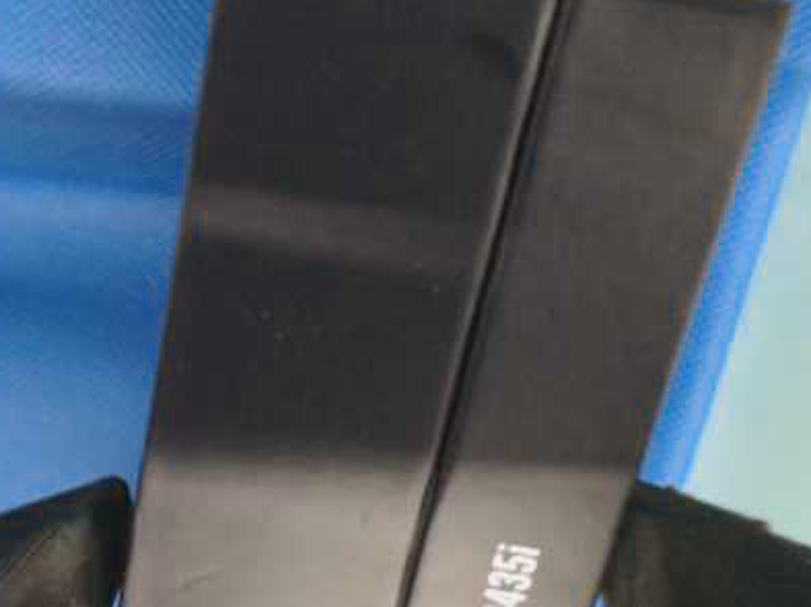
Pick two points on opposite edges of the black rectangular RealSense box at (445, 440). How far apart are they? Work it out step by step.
True size ≈ 5.0 cm
Edge pixels: (156, 394), (634, 470)
Size in pixels = √((634 − 156)² + (470 − 394)²) = 484 px
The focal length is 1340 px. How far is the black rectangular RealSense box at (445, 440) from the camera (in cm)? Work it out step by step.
Distance from the camera = focal length × true size / size in pixels = 1340 × 5.0 / 484 = 13.8 cm
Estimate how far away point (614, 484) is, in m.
0.140
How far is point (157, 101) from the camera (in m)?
0.208
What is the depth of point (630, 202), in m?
0.127
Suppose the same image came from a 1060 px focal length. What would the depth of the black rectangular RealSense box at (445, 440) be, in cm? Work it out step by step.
Distance from the camera = focal length × true size / size in pixels = 1060 × 5.0 / 484 = 11.0 cm
